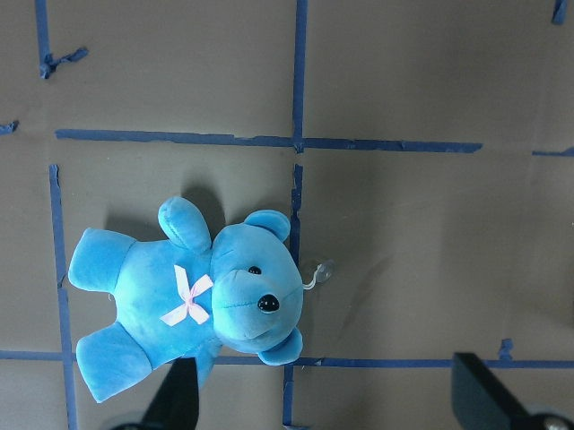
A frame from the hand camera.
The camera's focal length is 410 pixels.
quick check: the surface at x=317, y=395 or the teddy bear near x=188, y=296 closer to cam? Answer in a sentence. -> Out of the surface at x=317, y=395 and the teddy bear near x=188, y=296, closest to the camera is the teddy bear near x=188, y=296.
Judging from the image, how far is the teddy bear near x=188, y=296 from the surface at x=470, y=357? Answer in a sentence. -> The distance from the teddy bear near x=188, y=296 to the surface at x=470, y=357 is 0.286 m.
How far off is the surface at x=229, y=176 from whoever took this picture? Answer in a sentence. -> The estimated depth of the surface at x=229, y=176 from the camera is 0.415 m.
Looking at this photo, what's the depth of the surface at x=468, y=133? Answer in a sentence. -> From the viewpoint of this photo, the surface at x=468, y=133 is 0.411 m away.
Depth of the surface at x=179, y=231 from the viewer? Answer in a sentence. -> Seen from the camera, the surface at x=179, y=231 lies at a depth of 0.364 m.
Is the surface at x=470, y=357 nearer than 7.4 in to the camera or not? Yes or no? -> Yes.
